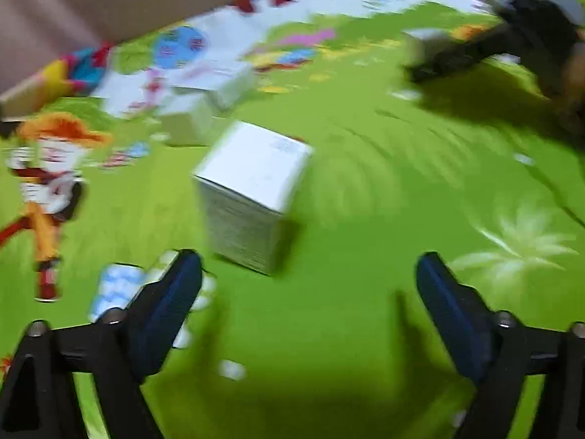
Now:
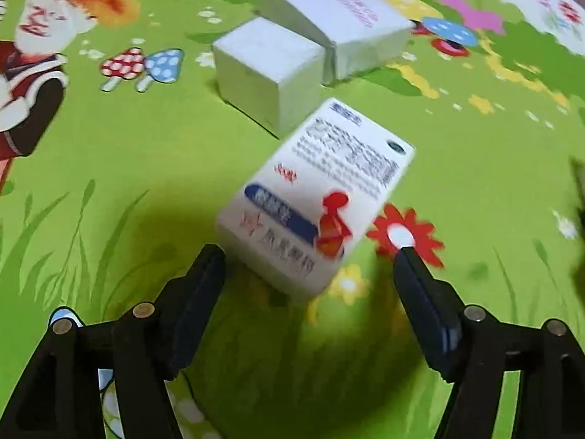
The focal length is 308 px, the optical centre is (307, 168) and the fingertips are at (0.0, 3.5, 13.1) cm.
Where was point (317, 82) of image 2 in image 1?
[210, 113]
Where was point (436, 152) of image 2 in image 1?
[295, 112]
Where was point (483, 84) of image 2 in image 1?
[319, 68]
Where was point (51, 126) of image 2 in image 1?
[85, 203]
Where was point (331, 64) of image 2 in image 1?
[212, 101]
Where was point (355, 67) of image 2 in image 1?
[229, 98]
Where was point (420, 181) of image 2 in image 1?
[287, 126]
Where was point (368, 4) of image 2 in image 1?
[232, 67]
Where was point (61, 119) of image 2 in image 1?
[90, 197]
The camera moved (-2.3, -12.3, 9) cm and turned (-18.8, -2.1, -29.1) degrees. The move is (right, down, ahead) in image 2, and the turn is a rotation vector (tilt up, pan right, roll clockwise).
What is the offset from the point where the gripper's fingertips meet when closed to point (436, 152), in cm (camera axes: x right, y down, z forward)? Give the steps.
Match in image 1: (295, 112)
Lens distortion: small
With the camera's turn undone = (295, 112) rotated by (18.8, 2.1, 29.1) degrees = (365, 6)
Parallax in y = 6 - 152 = -146 px
Pixels from centre = 6 - 168 = -162 px
Depth = (focal length * move down - pixels from centre * move ahead) / parallax = (308 * (-12.3) - (-162) * 9) / (-146) = (-3788.4 - (-1458)) / (-146) = -2330.4 / (-146) = 16.0 cm
Right of the camera ~ 7.2 cm
Down from the camera ~ -0.9 cm
From the fingertips = (right, down, depth) - fingertips = (7.2, -0.9, 16.0) - (0.0, 3.5, 13.1) = (7.2, -4.4, 2.9) cm
Between the fingers? no
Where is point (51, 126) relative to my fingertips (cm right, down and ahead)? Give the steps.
Match in image 1: (85, 203)
Lens distortion: too large to triangulate
Depth ~ 14.1 cm
Right of the camera ~ -16.1 cm
Down from the camera ~ -2.6 cm
From the fingertips = (right, down, depth) - fingertips = (-16.1, -2.6, 14.1) - (0.0, 3.5, 13.1) = (-16.1, -6.1, 1.0) cm
Between the fingers? no
